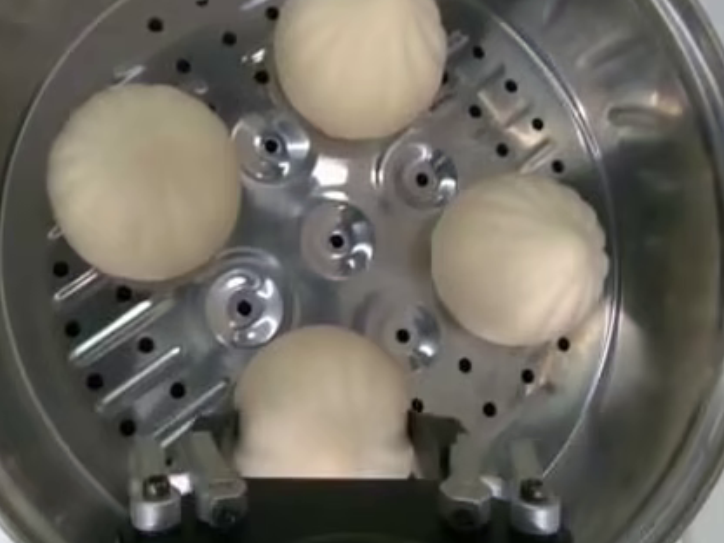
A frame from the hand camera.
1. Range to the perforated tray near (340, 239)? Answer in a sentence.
It's roughly 10.1 inches from the lens.
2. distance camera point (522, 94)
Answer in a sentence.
Point (522, 94) sits about 11.0 inches away.
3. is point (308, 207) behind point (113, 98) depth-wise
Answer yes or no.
yes
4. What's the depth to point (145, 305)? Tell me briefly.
Roughly 9.2 inches from the viewpoint.
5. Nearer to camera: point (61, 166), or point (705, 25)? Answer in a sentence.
Pretty sure it's point (61, 166).
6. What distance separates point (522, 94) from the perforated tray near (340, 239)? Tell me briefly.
Straight line: 4.4 inches.
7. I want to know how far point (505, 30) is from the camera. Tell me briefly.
Estimated at 11.0 inches.
